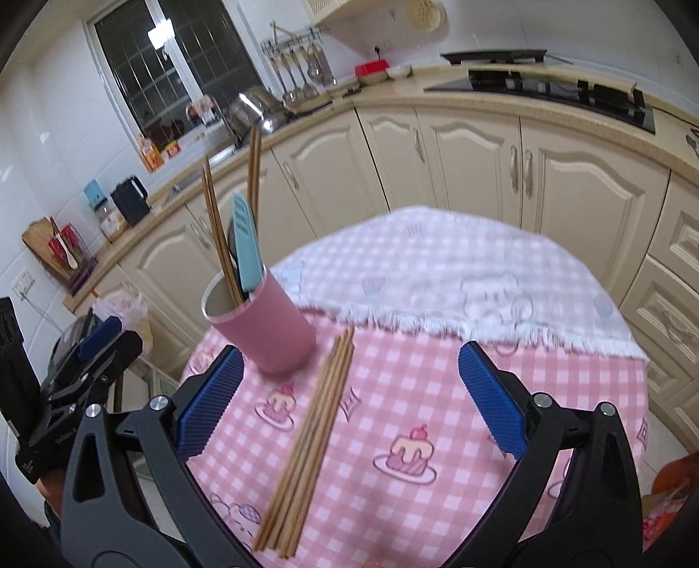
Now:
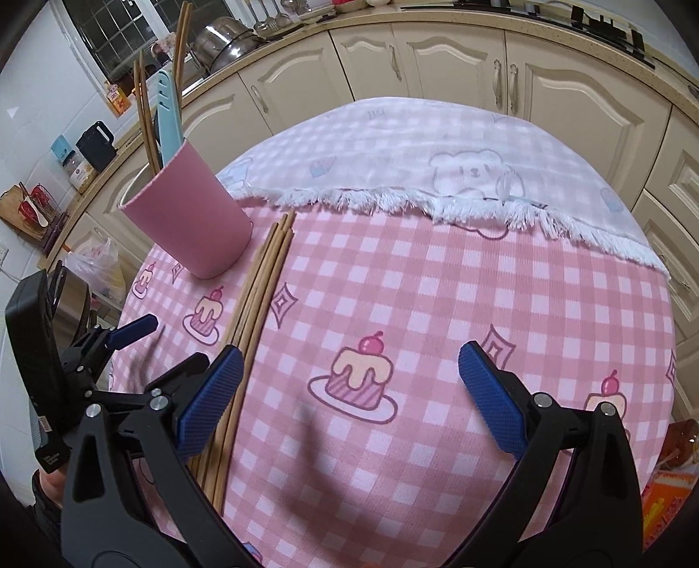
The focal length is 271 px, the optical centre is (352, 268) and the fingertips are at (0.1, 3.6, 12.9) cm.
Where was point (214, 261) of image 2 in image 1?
[287, 364]
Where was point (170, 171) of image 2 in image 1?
[258, 300]
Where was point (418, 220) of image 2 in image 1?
[452, 341]
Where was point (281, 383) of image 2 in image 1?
[351, 460]
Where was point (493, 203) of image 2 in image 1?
[508, 326]
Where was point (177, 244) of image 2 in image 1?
[257, 352]
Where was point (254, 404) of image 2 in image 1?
[328, 474]
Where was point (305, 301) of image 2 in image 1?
[368, 402]
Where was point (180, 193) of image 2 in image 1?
[265, 316]
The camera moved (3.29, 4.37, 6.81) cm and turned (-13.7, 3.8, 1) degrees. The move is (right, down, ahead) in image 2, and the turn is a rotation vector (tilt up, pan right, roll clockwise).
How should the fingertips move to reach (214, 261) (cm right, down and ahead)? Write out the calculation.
Match in image 1: (287, 364)
Lens distortion: too large to triangulate
Depth ≈ 21.4 cm
Right of the camera ≈ -12.0 cm
Down from the camera ≈ -0.6 cm
Offset = (right, down, depth) - fingertips = (-12.0, -0.6, 21.4) - (0.1, 3.6, 12.9) = (-12.1, -4.2, 8.5) cm
Between the fingers? no
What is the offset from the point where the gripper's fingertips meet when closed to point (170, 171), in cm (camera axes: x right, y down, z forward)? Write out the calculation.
Match in image 1: (258, 300)
Lens distortion: too large to triangulate
Depth ≈ 15.0 cm
Right of the camera ≈ -12.9 cm
Down from the camera ≈ -6.8 cm
Offset = (right, down, depth) - fingertips = (-12.9, -6.8, 15.0) - (0.1, 3.6, 12.9) = (-13.0, -10.4, 2.1) cm
Between the fingers? no
